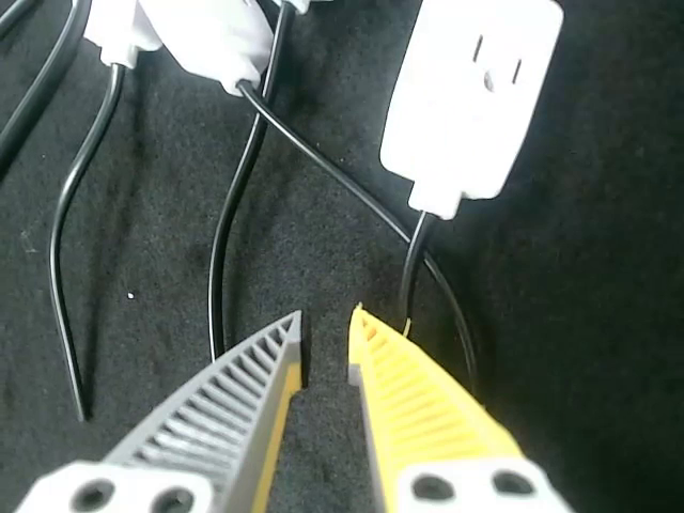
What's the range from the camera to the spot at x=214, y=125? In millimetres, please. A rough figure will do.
Roughly 163 mm from the viewpoint.

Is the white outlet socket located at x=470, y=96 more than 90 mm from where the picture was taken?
yes

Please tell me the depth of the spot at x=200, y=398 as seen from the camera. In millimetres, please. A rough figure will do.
Roughly 97 mm from the viewpoint.

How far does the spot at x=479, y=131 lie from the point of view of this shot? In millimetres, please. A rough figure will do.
117 mm, roughly.

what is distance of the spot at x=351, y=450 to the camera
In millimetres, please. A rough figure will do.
The depth is 148 mm.

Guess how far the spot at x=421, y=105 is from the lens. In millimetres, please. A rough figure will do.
About 120 mm.

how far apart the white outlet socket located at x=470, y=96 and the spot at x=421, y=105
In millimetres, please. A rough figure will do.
That's roughly 12 mm.

